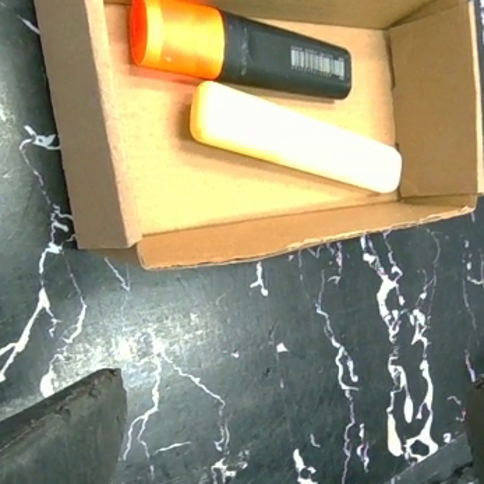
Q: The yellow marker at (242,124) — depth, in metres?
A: 0.24 m.
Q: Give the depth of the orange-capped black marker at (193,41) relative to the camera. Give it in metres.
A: 0.23 m.
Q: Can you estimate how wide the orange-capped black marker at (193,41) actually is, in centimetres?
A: 3 cm.
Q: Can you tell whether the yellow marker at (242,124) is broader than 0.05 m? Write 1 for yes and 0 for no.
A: 0
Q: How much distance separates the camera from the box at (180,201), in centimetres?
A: 25 cm.
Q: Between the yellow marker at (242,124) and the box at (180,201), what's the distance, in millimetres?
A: 40 mm.
